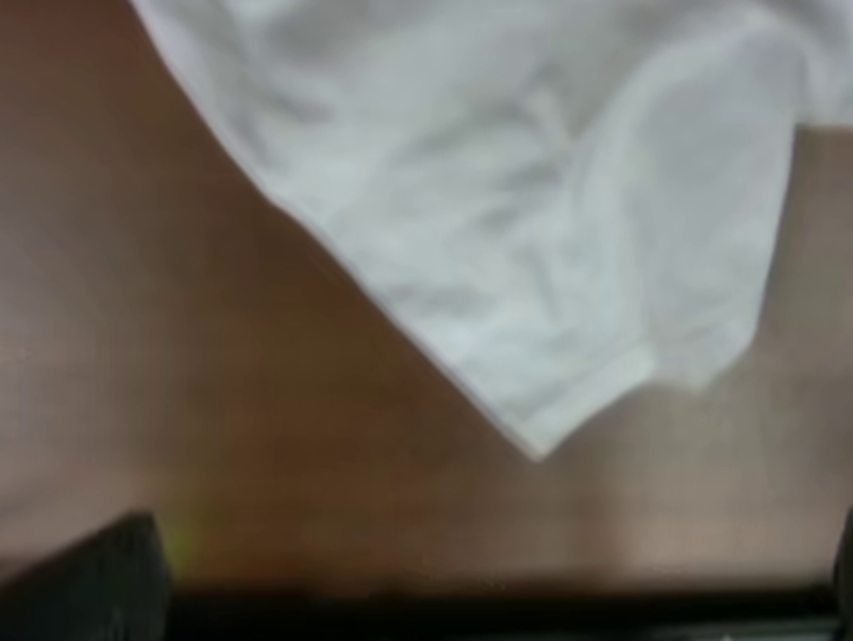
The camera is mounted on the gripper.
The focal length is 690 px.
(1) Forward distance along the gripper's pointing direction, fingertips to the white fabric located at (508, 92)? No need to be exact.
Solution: approx. 6 inches
